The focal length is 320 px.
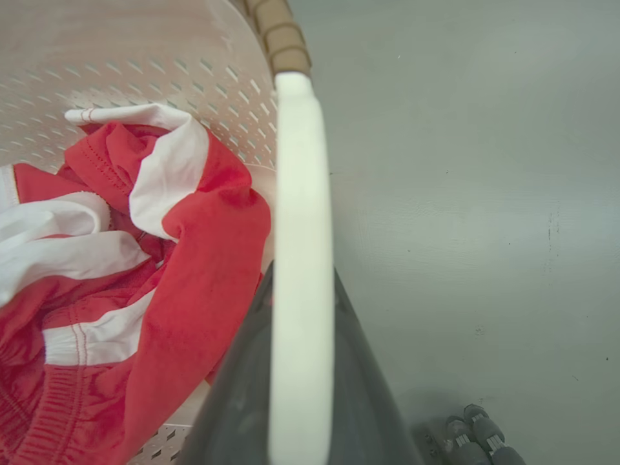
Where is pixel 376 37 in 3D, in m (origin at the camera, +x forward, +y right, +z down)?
(0.378, 0.076, -0.223)

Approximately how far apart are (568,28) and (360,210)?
11.08 inches

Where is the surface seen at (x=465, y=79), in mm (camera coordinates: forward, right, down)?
(349, 168, -164)

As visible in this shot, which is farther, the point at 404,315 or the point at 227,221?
the point at 404,315

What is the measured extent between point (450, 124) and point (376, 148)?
0.082 metres

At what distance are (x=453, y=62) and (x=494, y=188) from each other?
0.145 m

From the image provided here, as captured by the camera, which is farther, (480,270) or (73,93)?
(480,270)

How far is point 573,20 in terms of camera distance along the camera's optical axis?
326mm

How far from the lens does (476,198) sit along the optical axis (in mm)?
335

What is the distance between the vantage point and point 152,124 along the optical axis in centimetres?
17.9

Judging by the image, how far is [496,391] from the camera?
310mm

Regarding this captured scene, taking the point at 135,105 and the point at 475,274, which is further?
the point at 475,274

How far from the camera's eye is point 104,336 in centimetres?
15.2

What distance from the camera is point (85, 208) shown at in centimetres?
17.6

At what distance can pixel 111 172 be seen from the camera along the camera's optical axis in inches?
7.05

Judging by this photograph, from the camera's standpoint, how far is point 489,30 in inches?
13.67

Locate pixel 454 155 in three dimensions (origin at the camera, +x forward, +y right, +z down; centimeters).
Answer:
(34.6, 15.5, -8.2)

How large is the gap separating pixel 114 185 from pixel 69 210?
2.7 centimetres

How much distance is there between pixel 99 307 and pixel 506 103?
0.399 meters

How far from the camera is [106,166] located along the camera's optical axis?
0.179 m

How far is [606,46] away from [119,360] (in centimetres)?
49.5
